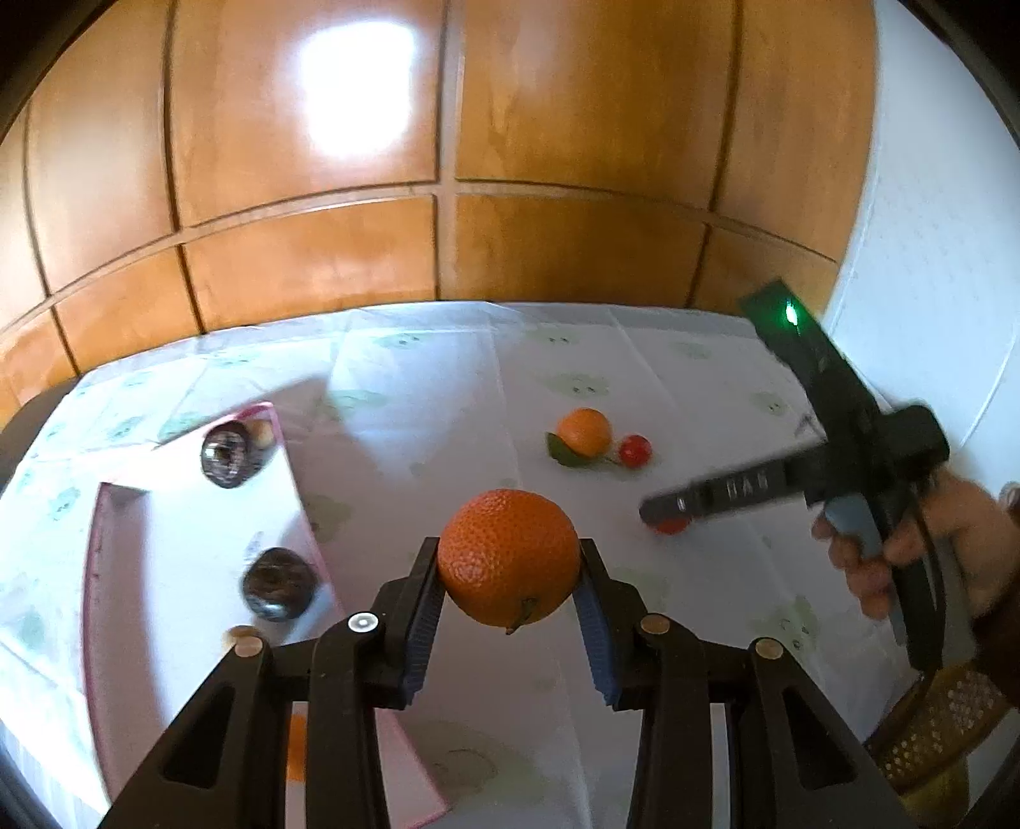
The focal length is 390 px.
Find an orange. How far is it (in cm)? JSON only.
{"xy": [508, 559], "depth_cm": 9.2}
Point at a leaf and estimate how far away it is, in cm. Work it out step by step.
Pixel: (561, 453)
Edge pixels: (546, 442), (585, 465)
Apparent span = √((585 - 546)² + (465 - 442)²) = 45 px
Actual span ≈ 3.4 cm
Distance from the camera = focal length × actual span / apparent span = 390 × 3.4 / 45 = 29.5 cm
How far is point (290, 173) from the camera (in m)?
0.336
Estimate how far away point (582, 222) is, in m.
0.451
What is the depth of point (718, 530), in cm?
25.0
